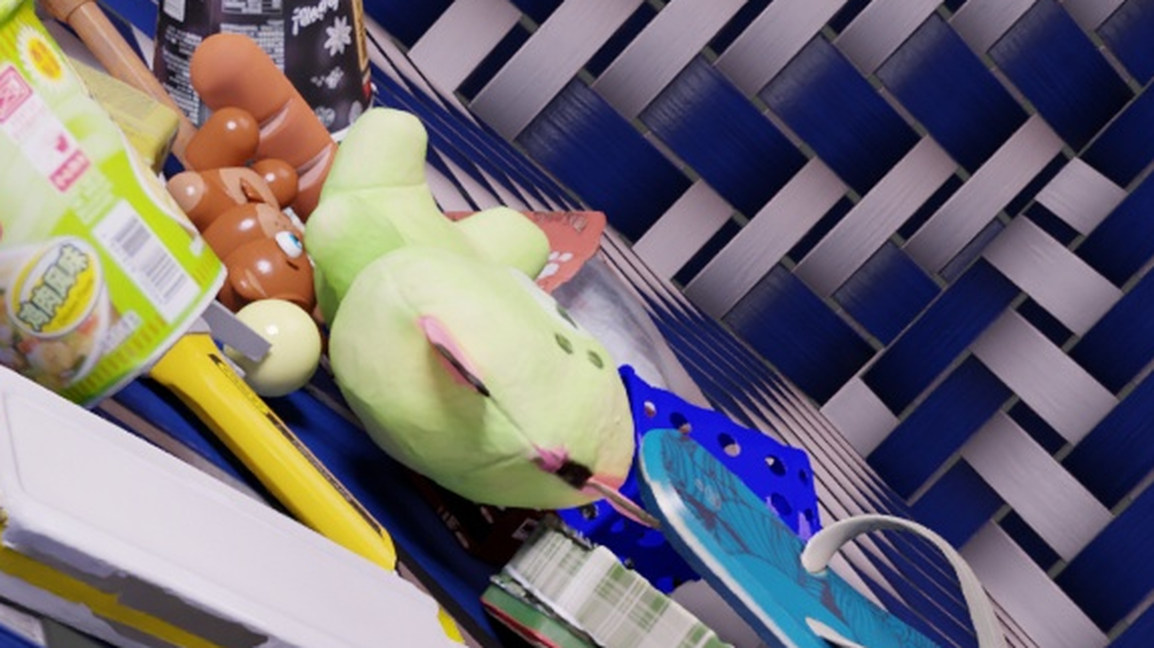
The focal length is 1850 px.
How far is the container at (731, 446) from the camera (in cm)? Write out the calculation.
Edge pixels: (559, 512), (821, 524)
Physical size ~ 13.0 cm
Apparent size = sqrt((821 - 559)**2 + (524 - 512)**2) = 262 px
Depth = focal length * physical size / apparent size = 1850 * 13.0 / 262 = 91.8 cm
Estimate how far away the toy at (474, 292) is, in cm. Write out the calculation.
Edge pixels: (405, 111), (474, 502)
Physical size ~ 16.7 cm
Apparent size = sqrt((474 - 405)**2 + (502 - 111)**2) = 397 px
Depth = focal length * physical size / apparent size = 1850 * 16.7 / 397 = 77.8 cm
